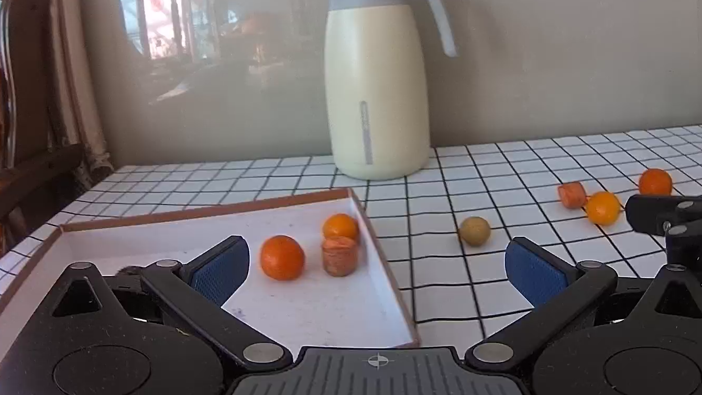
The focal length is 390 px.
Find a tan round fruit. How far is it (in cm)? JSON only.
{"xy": [474, 230], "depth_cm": 34.1}
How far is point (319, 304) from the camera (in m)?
0.287
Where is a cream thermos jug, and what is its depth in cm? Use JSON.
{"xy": [376, 77], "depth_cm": 46.6}
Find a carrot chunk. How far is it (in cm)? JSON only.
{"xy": [338, 256], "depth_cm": 31.3}
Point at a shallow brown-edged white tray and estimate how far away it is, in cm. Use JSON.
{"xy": [379, 258], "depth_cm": 27.4}
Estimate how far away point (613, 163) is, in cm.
47.7
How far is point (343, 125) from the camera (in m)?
0.494
